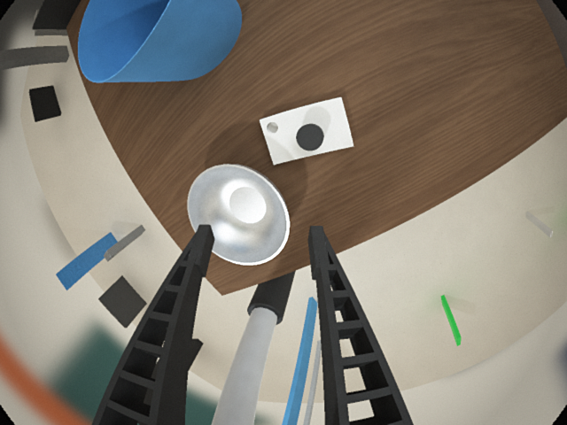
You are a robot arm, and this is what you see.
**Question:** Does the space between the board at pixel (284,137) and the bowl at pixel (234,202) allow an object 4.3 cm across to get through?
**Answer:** nope

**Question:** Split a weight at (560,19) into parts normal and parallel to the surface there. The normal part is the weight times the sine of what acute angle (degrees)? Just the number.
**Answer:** 0

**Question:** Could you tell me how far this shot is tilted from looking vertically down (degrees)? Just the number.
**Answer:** 28

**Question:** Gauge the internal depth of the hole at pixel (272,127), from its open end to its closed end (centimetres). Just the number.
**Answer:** 1.1

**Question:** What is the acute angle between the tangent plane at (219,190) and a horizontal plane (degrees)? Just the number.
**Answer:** 37

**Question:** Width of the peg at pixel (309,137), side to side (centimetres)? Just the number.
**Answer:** 3.6

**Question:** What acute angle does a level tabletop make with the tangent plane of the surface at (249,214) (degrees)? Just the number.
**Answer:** 0

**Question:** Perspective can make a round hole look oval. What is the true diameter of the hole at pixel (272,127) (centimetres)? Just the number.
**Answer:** 1.7

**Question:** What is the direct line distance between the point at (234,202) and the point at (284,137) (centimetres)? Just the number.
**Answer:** 14.8

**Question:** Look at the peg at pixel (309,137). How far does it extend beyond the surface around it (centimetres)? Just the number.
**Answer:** 2.6

